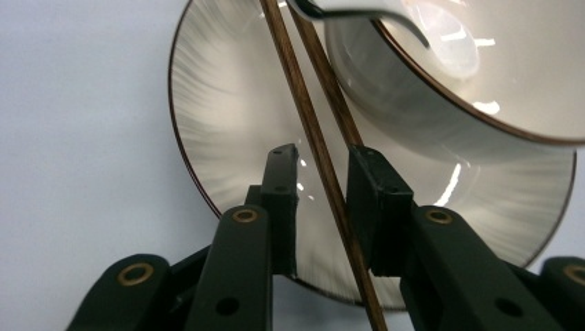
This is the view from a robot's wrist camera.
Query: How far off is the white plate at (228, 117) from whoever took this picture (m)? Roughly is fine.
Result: 0.14 metres
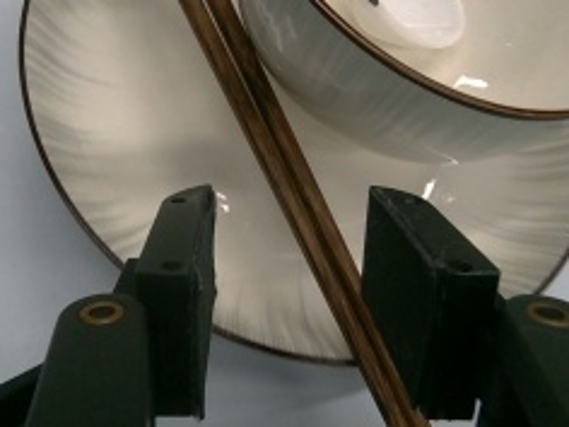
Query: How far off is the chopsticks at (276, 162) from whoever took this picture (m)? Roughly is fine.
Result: 0.15 metres
